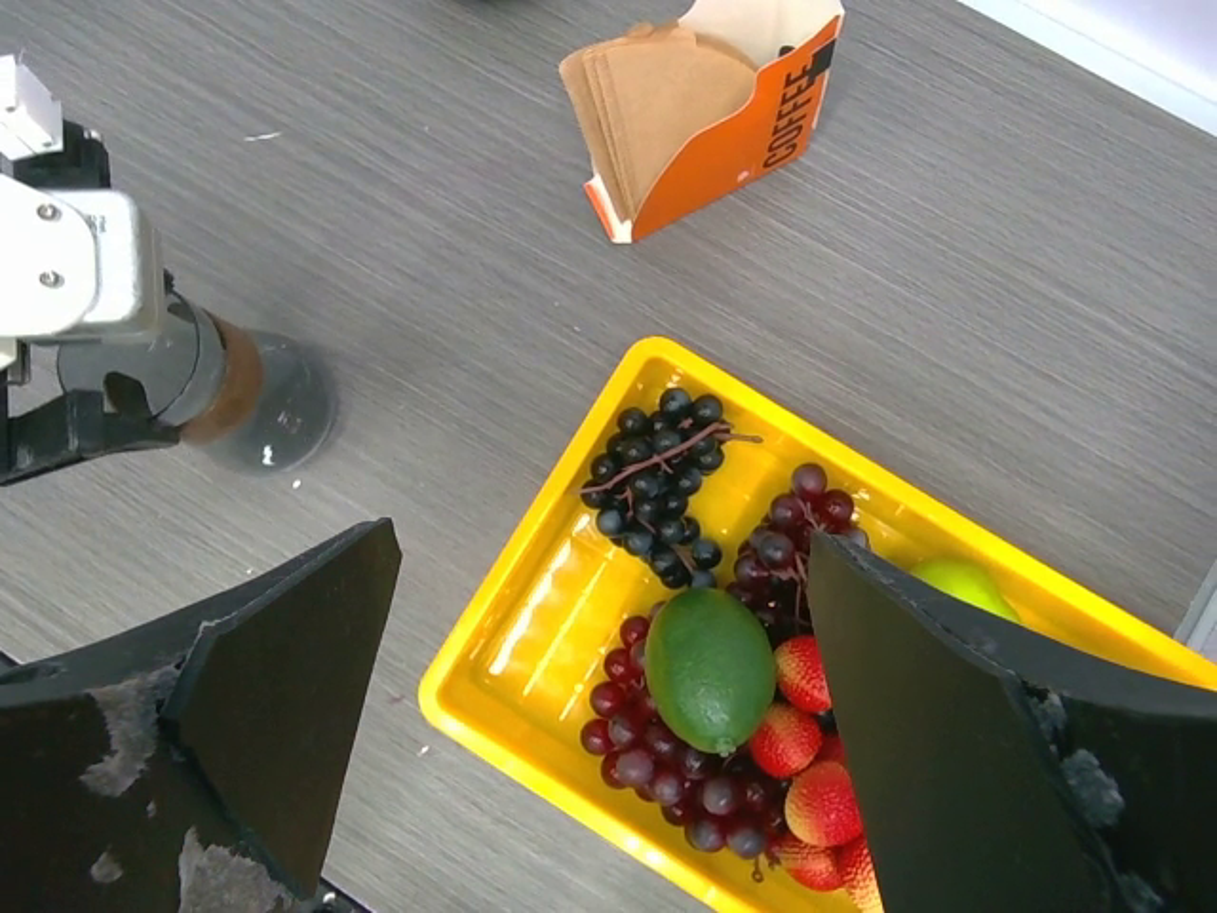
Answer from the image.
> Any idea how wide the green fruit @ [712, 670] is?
Measured across, the green fruit @ [712, 670] comes to 6.8 cm.
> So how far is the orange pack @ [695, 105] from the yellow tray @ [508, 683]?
The actual distance between the orange pack @ [695, 105] and the yellow tray @ [508, 683] is close to 36.3 cm.
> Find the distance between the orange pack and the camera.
The camera sees the orange pack at a depth of 43.5 cm.
